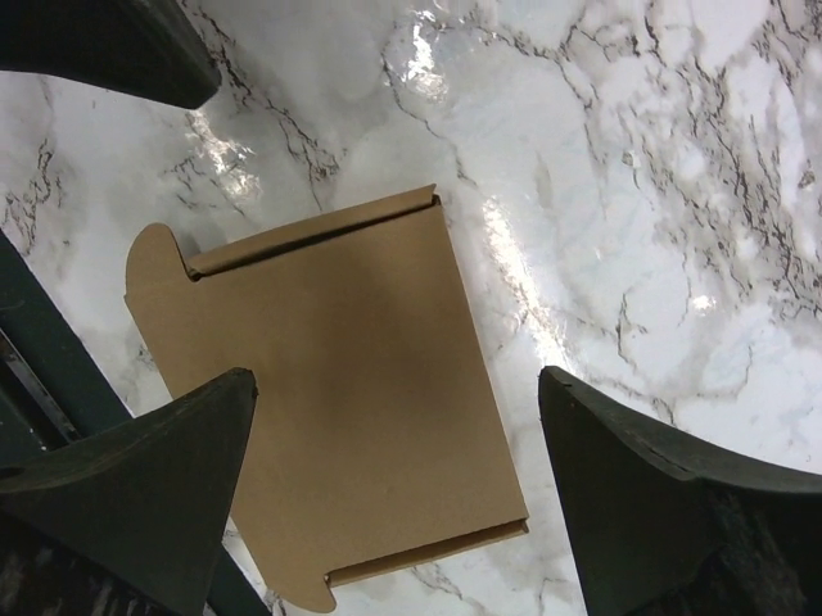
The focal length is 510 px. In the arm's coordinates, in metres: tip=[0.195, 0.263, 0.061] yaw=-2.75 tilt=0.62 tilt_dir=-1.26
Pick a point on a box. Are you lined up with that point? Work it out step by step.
Box: at (348, 386)
Spot straight below the gripper: (392, 354)
Error right in the image ≈ -0.014 m
Error up in the image ≈ -0.011 m
Image right, in the arm's axes = (cos(yaw), sin(yaw)) = (cos(-2.75), sin(-2.75)) = (-0.924, -0.382)
Image up, in the arm's axes = (-sin(yaw), cos(yaw)) = (0.382, -0.924)
Move = error right × image right + error up × image up = -0.014 × (-0.924, -0.382) + (-0.011) × (0.382, -0.924) = (0.009, 0.016) m
New position = tip + move = (0.195, 0.263) + (0.009, 0.016) = (0.204, 0.279) m
Length of the move = √(0.009² + 0.016²) = 0.018 m
Lined up (within 0.02 m)? 0.018 < 0.02, so yes
